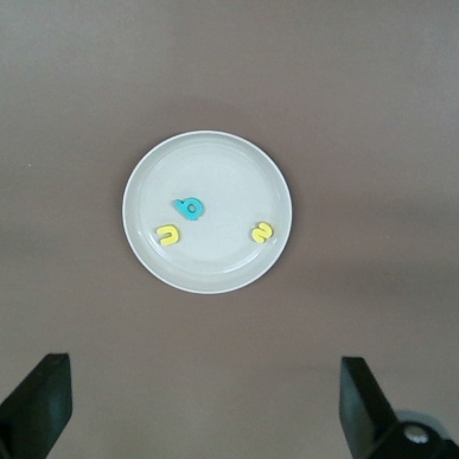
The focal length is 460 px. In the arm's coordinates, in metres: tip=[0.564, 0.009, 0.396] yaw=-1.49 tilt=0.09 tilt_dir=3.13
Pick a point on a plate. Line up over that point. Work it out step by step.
Plate: pixel (206, 210)
Spot straight below the gripper: (230, 182)
Offset right in the image: about -0.029 m
Offset up in the image: about -0.035 m
Image right, in the arm's axes = (cos(yaw), sin(yaw)) = (cos(-1.49), sin(-1.49)) = (0.081, -0.997)
Image up, in the arm's axes = (-sin(yaw), cos(yaw)) = (0.997, 0.081)
Move = offset right * image right + offset up * image up = -0.029 * (0.081, -0.997) + (-0.035) * (0.997, 0.081) = (-0.037, 0.026) m
New position = tip + move = (0.564, 0.009) + (-0.037, 0.026) = (0.527, 0.035) m
Distance to move = sqrt((-0.037)^2 + 0.026^2) = 0.045 m
Lined up before moving (within 0.02 m)? 0.045 >= 0.02, so no
